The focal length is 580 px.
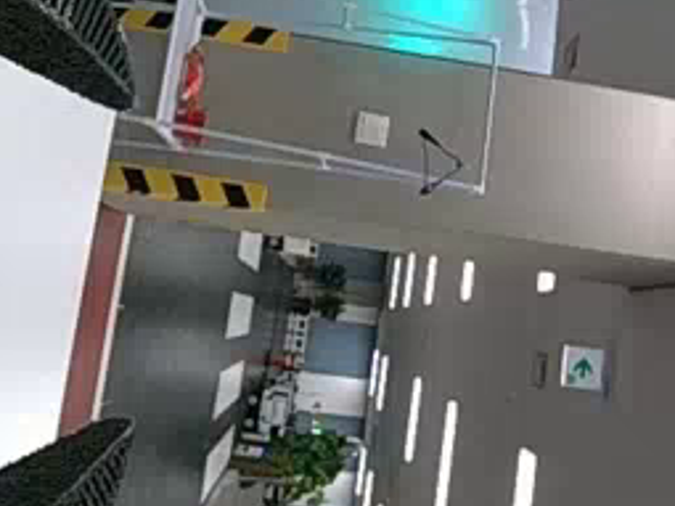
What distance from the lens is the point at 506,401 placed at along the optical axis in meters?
4.732

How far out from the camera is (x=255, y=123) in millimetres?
2216

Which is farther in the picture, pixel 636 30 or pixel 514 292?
pixel 514 292

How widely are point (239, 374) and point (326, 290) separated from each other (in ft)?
8.706

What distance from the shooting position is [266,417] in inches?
365.22

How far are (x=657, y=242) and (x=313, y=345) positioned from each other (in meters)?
8.166

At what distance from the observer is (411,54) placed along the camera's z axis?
7.469 feet

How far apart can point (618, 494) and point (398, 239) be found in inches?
70.30

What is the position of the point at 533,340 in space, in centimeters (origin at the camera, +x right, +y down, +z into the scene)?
(151.7, 67.5, 434.1)

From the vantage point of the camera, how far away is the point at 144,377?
12.239ft

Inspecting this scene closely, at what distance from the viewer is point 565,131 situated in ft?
7.380

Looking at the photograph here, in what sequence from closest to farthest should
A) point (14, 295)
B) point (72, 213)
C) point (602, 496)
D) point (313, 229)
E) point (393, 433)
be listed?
point (14, 295) < point (72, 213) < point (313, 229) < point (602, 496) < point (393, 433)

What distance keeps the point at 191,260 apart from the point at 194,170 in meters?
2.484

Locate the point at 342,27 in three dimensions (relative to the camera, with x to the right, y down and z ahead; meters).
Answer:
(0.023, -0.830, 2.125)

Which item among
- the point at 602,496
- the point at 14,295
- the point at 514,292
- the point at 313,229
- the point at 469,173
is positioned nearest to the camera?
the point at 14,295

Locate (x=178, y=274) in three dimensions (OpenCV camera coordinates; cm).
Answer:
(-115.5, 15.6, 426.7)

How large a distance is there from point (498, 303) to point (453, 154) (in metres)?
3.407

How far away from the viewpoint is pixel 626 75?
11.300ft

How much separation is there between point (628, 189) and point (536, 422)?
235.7 centimetres

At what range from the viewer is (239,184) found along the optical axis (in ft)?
7.189

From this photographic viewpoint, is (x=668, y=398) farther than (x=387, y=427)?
No

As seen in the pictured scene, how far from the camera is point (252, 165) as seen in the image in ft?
7.197
